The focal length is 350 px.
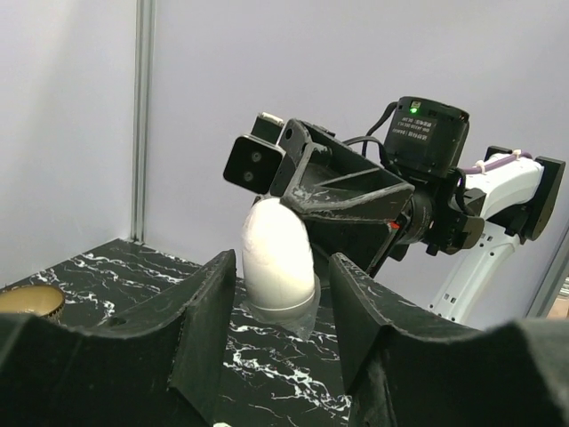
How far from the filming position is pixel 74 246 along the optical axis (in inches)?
32.81

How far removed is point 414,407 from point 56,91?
33.06 inches

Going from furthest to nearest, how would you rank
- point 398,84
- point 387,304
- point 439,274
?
point 439,274, point 398,84, point 387,304

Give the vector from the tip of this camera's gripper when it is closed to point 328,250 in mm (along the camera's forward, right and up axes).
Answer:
(51, 27, 0)

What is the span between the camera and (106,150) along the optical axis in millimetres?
847

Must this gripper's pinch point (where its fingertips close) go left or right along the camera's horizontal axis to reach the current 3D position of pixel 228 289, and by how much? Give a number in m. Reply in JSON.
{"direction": "left", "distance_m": 0.021}

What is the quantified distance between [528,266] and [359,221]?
76.5cm

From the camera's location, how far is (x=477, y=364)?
43 mm

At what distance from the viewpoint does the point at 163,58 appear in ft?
2.818

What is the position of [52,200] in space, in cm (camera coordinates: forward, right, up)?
(74.0, -50.4, 3.5)

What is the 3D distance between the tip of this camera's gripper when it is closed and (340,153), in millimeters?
100

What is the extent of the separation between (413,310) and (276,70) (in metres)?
0.783

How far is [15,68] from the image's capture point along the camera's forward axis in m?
0.606

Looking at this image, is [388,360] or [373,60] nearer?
[388,360]

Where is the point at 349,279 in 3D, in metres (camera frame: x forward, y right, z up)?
(0.111, 0.021, -0.020)

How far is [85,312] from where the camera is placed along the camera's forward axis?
659mm

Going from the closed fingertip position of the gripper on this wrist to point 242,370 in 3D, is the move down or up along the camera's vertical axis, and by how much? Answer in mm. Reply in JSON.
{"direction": "down", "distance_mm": 243}

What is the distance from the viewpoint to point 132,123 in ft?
2.966

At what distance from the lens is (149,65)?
87.2cm

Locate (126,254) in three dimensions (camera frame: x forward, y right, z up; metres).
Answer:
(0.887, -0.409, -0.098)

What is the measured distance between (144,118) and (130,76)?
10.6 cm

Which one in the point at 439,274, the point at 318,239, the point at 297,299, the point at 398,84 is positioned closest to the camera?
the point at 297,299

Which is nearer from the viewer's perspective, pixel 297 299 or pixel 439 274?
pixel 297 299

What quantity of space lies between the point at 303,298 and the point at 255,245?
25 mm

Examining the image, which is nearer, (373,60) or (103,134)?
(373,60)

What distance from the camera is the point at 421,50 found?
0.687 metres

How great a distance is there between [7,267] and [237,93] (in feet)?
1.999
